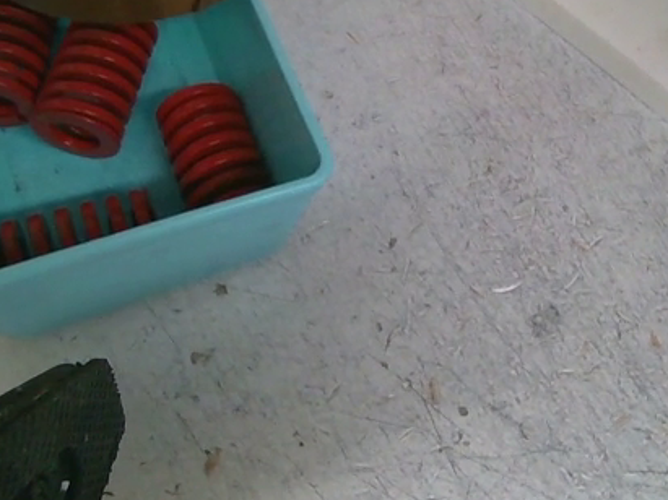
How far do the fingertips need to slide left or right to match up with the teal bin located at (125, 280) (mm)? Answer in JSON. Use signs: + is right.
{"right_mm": -83}
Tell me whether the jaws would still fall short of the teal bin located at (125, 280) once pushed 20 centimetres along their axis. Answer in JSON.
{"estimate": false}
